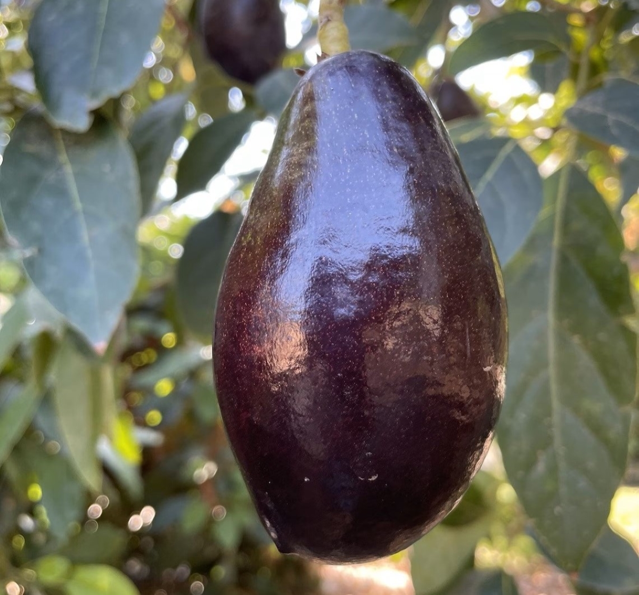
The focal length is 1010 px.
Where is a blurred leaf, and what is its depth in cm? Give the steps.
Pixel: (80, 410)
Edges: (67, 336), (92, 489)
Size in the image = sqrt((92 - 67)**2 + (489 - 336)**2) = 155 px
Actual size ~ 6.6 cm
Depth = focal length * actual size / size in the image = 1010 * 6.6 / 155 = 43.0 cm
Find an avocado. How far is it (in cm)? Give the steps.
Pixel: (359, 319)
Edges: (355, 560), (367, 54)
Size in the image = sqrt((367 - 355)**2 + (560 - 54)**2) = 506 px
Actual size ~ 13.1 cm
Depth = focal length * actual size / size in the image = 1010 * 13.1 / 506 = 26.1 cm
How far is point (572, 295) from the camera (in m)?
0.368
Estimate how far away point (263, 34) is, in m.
0.447
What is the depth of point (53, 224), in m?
0.342
